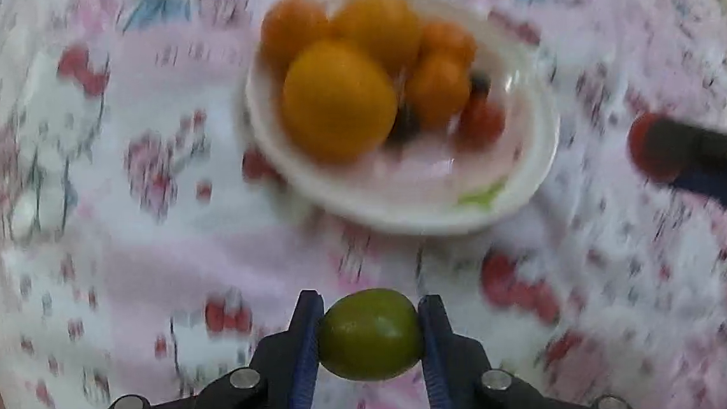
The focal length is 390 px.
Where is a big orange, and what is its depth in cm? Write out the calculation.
Pixel: (339, 100)
Opposite edges: (290, 66), (383, 142)
Span in pixels = √((383 − 290)² + (142 − 66)²) = 120 px
Physical span ≈ 6.3 cm
Distance from the camera = focal length × physical span / span in pixels = 390 × 6.3 / 120 = 20.5 cm
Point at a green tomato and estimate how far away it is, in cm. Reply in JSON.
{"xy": [371, 338], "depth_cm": 10.8}
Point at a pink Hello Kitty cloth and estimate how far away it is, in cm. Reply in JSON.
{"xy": [123, 243], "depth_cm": 17.2}
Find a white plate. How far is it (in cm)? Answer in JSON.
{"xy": [428, 186], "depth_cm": 23.0}
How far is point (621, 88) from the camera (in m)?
0.296
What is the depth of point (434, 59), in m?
0.232
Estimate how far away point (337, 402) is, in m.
0.176
